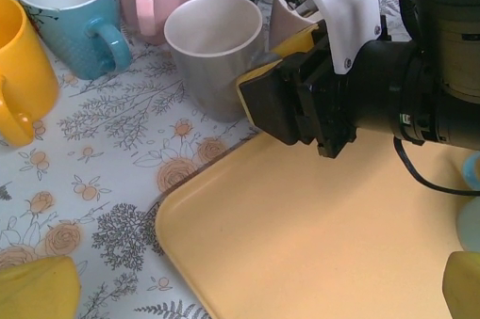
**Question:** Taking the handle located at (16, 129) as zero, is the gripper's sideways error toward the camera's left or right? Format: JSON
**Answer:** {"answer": "right"}

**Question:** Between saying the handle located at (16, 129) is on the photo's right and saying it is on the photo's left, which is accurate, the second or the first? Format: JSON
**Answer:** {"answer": "the second"}

